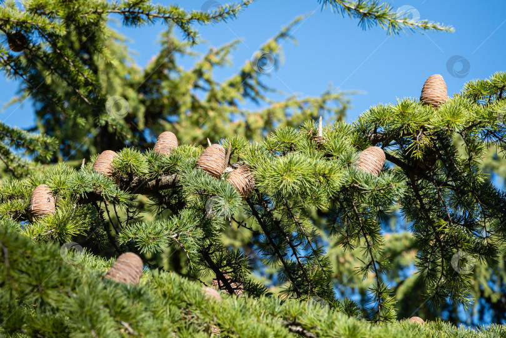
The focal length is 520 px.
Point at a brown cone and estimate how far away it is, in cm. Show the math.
Location: (126, 269)
Opposite edges: (105, 277), (142, 261)
Apparent size = √((142 − 105)² + (277 − 261)²) = 40 px
Real size ≈ 6.2 cm
Depth = focal length × real size ÷ apparent size = 520 × 6.2 ÷ 40 = 80.6 cm
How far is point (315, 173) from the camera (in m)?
0.983
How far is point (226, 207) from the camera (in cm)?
96.4
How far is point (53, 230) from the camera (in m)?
1.049
